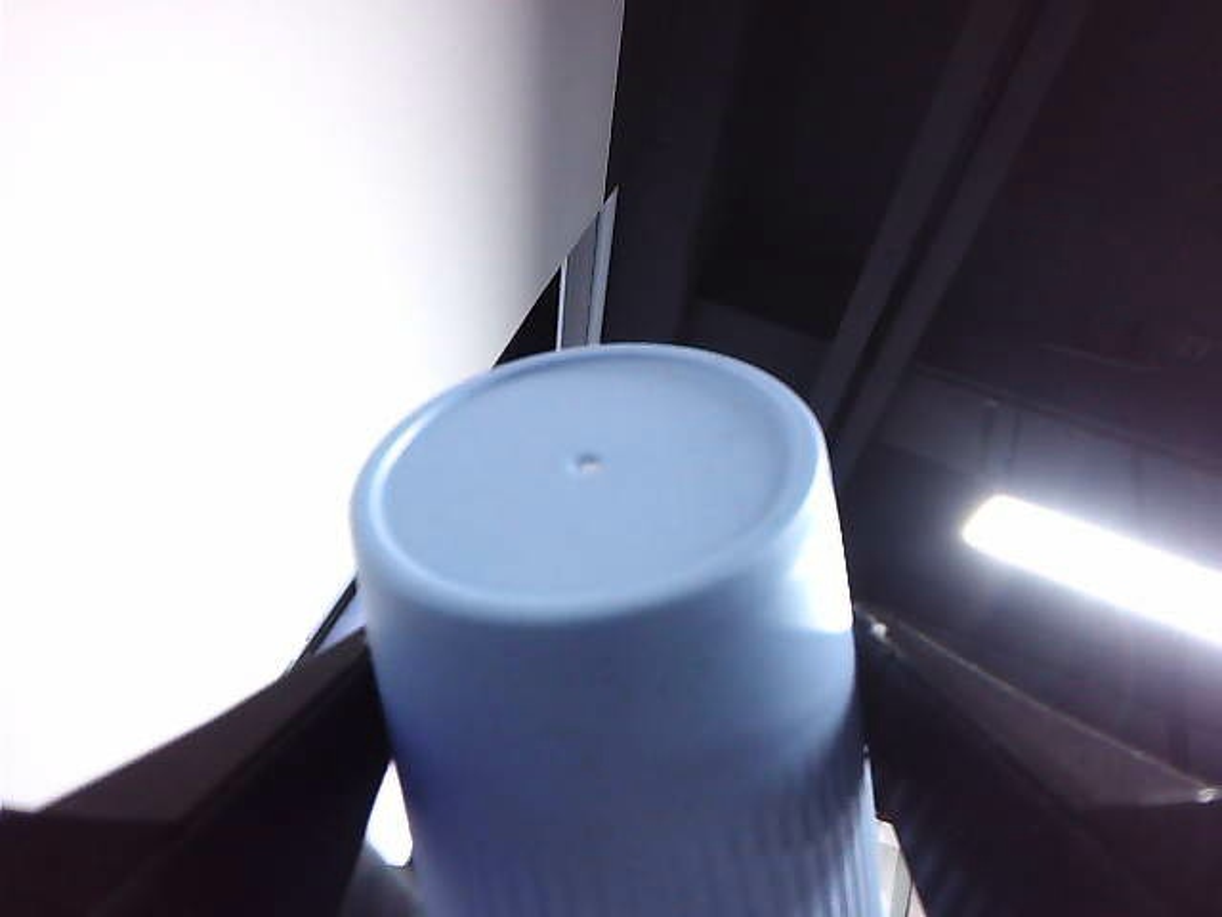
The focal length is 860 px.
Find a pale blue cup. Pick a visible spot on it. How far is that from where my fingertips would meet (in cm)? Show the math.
Where the fingertips would meet: at (624, 635), depth ≈ 13.3 cm
Pale blue cup: at (592, 497), depth ≈ 9.6 cm
Ahead = object depth - fingertip depth = 9.6 - 13.3 = -3.7 cm
Right of the fingertips ≈ -0.4 cm
Down from the fingertips ≈ -2.3 cm
Straight-line distance = √(ahead² + right² + down²) = √((-3.7)² + (-0.4)² + (-2.3)²) = 4.4 cm
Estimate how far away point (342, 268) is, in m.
1.107
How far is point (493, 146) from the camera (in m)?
1.451
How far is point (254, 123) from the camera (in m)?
0.854
